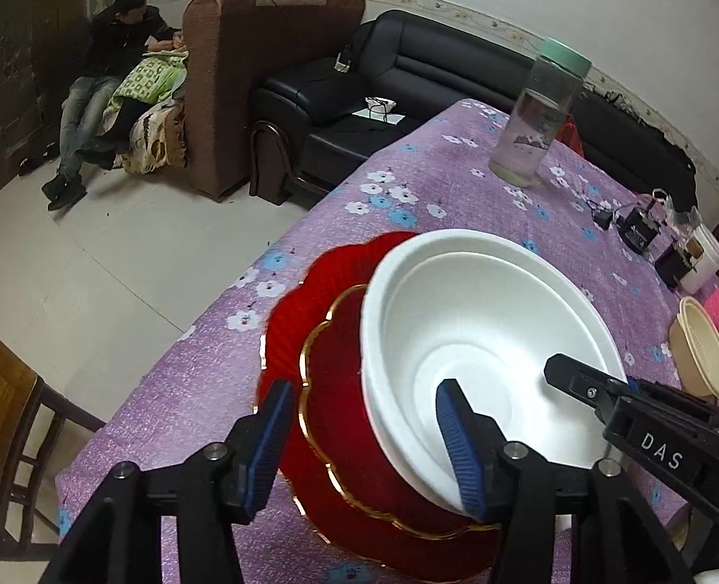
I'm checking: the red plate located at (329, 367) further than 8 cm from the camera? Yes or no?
yes
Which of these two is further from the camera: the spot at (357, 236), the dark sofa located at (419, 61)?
the dark sofa located at (419, 61)
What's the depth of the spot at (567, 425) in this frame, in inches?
~5.6 in
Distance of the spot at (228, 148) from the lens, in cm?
~118.5 cm
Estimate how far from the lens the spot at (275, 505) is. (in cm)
~14.0 cm
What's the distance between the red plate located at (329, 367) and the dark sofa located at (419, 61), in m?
~1.537 m
